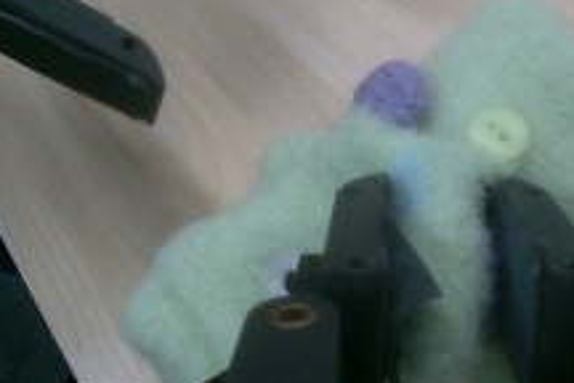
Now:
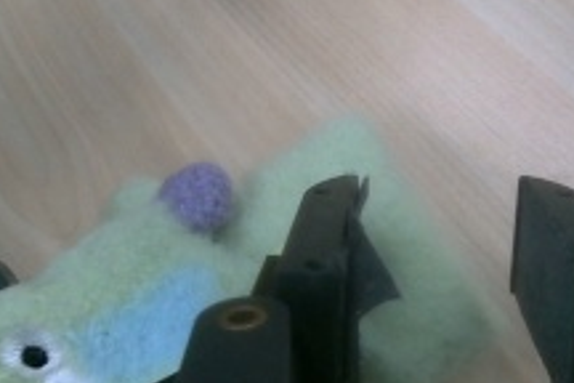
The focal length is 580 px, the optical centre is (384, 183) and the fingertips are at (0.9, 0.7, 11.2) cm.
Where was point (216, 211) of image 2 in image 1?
[417, 102]
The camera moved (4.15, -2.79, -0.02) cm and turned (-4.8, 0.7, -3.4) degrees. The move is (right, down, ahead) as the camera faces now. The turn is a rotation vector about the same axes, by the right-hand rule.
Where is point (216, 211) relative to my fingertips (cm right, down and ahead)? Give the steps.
Match in image 1: (417, 102)
Lens distortion: small
Corrected for the turn = (417, 102) rotated by (4.8, -0.7, 3.4) degrees = (417, 54)
Disparity in x = 417 - 216 = 201 px
Pixels from centre = 417 - 384 = 33 px
Depth = (focal length * move right - pixels from centre * move ahead) / disparity = (580 * 4.15 - 33 * (-0.02)) / 201 = (2407 - (-0.66)) / 201 = 2407.66 / 201 = 12.0 cm
Right of the camera = (x - centre x) * depth / focal length = (216 - 384) * 12.0 / 580 = -3.5 cm
Down from the camera = (y - centre y) * depth / focal length = (211 - 183) * 12.0 / 580 = 0.6 cm
From the fingertips = (right, down, depth) - fingertips = (-3.5, 0.6, 12.0) - (0.9, 0.7, 11.2) = (-4.4, -0.1, 0.8) cm
If I closed now, would that point be between the fingertips? maybe
